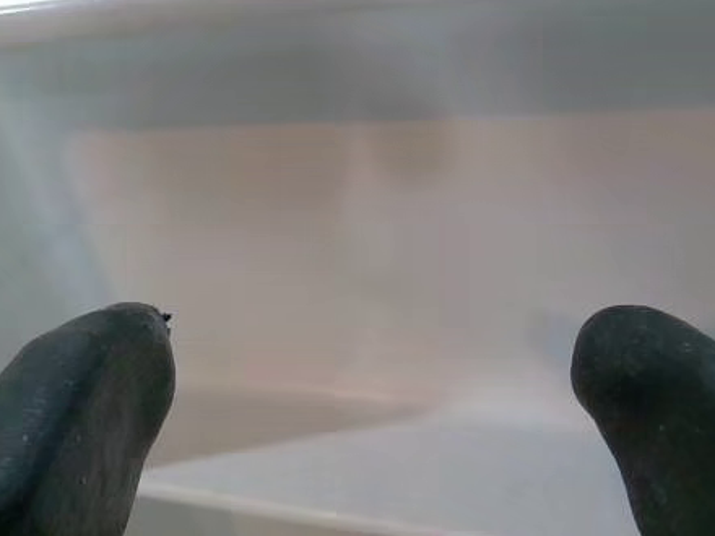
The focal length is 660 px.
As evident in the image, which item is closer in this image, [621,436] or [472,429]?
[621,436]

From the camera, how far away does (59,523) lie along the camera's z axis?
0.063m

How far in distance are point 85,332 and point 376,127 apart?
0.169 m

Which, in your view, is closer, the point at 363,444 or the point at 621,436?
the point at 621,436

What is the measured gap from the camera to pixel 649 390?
85 mm

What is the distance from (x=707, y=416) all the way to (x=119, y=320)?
0.231 ft

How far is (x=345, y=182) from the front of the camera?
0.251 meters

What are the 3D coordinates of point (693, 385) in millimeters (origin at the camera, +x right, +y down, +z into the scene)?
(38, 13, 75)

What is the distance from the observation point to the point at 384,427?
305mm

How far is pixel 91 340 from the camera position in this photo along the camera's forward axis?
0.077 metres

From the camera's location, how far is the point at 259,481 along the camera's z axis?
0.983ft

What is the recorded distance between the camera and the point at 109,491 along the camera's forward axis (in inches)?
3.02

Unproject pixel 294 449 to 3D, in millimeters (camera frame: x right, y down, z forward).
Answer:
(-29, 85, 307)

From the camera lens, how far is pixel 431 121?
0.226 m

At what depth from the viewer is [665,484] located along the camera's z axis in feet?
0.267

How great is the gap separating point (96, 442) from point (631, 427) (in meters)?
0.068

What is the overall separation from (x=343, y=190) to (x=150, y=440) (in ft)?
0.554

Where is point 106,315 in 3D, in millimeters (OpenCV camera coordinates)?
(-33, 6, 87)

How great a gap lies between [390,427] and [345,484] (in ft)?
0.111

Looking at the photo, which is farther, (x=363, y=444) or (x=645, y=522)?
(x=363, y=444)
